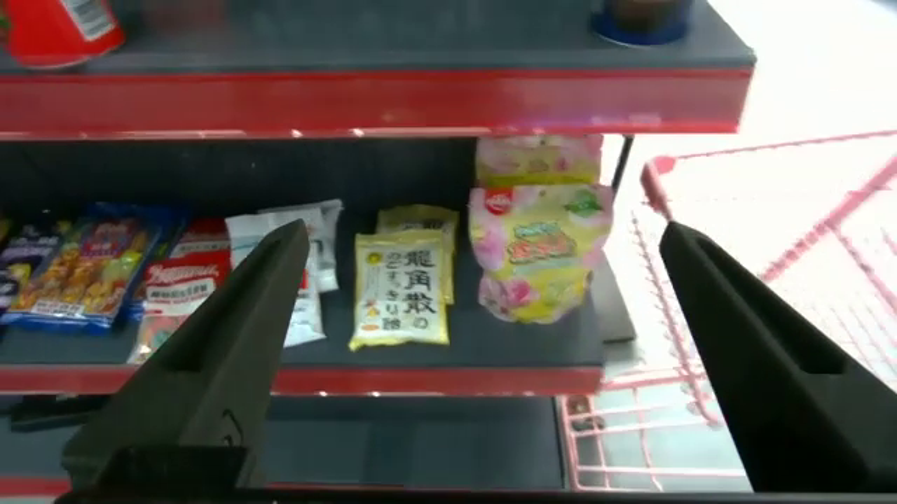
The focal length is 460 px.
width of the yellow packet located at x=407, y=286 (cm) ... 11.6
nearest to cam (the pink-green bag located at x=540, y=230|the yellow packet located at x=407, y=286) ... pink-green bag
